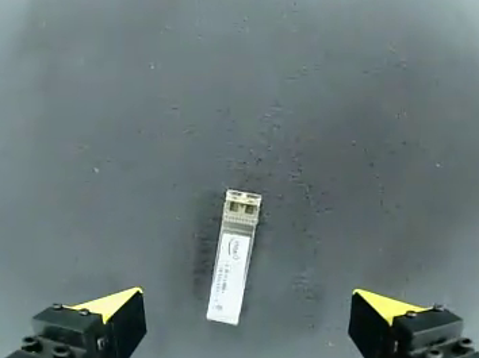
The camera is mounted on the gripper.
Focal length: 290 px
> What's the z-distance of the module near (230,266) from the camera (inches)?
Depth: 4.3 in.
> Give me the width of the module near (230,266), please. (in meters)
0.013 m
